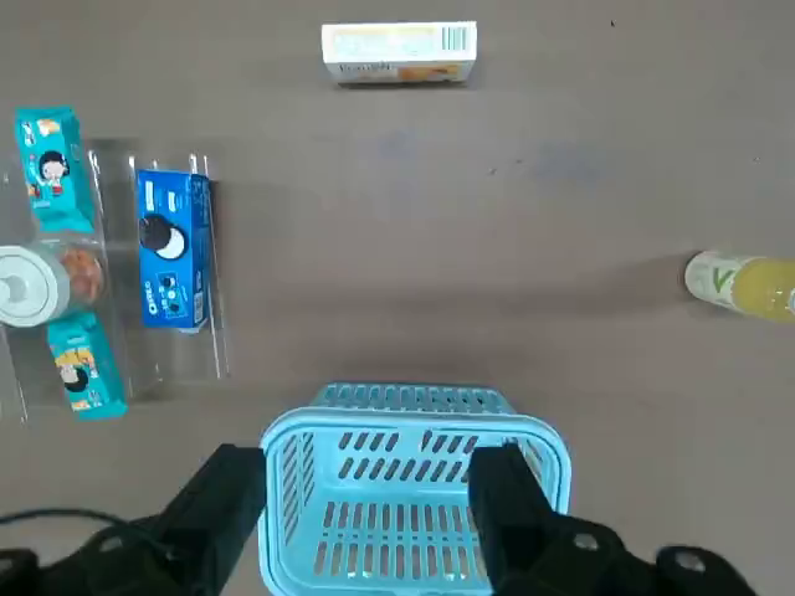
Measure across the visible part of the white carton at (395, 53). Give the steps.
Physical span ≈ 15.8 cm
Edges: (322, 56), (478, 51)
Apparent span = √((478 - 322)² + (56 - 51)²) = 156 px
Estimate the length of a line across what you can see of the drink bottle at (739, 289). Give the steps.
Physical span ≈ 6.3 cm
Edges: (737, 311), (743, 256)
Apparent span = √((743 - 737)² + (311 - 256)²) = 55 px
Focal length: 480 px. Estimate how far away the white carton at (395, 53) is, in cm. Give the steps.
Distance from the camera = focal length · physical span / apparent span = 480 · 15.8 / 156 = 48.6 cm
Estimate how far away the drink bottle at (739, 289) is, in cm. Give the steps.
Distance from the camera = focal length · physical span / apparent span = 480 · 6.3 / 55 = 55.0 cm
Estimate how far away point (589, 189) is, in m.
0.60
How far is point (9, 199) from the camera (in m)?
0.60
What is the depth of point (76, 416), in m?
0.67
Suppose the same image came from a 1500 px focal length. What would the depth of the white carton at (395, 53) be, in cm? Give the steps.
Distance from the camera = focal length · physical span / apparent span = 1500 · 15.8 / 156 = 151.9 cm
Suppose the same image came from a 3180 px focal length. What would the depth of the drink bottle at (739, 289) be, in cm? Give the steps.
Distance from the camera = focal length · physical span / apparent span = 3180 · 6.3 / 55 = 364.3 cm
